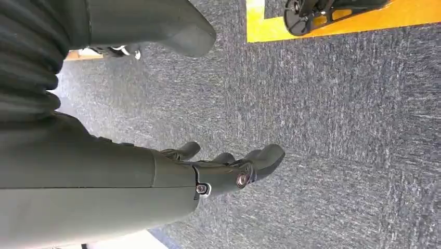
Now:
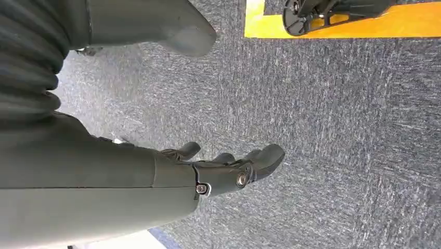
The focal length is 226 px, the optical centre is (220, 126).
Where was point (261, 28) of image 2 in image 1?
[263, 32]
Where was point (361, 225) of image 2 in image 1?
[387, 225]
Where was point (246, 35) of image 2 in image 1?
[248, 40]
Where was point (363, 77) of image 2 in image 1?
[372, 70]
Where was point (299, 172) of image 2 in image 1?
[315, 174]
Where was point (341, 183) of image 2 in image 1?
[361, 182]
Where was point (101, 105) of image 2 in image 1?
[111, 123]
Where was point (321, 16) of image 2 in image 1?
[323, 13]
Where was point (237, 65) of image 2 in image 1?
[243, 70]
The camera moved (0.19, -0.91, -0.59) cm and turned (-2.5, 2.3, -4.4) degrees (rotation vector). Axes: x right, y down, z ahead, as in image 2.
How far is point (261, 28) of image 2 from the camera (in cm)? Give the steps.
Match in image 1: (263, 32)
Lens distortion: small
Corrected for the turn = (263, 32) rotated by (2.5, -2.3, 4.4) degrees = (262, 24)
Parallax in y = 24 - 28 = -4 px, too small to triangulate
Depth: about 65.8 cm
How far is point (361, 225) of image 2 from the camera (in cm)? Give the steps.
Match in image 1: (387, 225)
Lens distortion: small
Corrected for the turn = (387, 225) rotated by (2.5, -2.3, 4.4) degrees = (363, 222)
Parallax in y = 222 - 225 = -3 px, too small to triangulate
Depth: about 58.5 cm
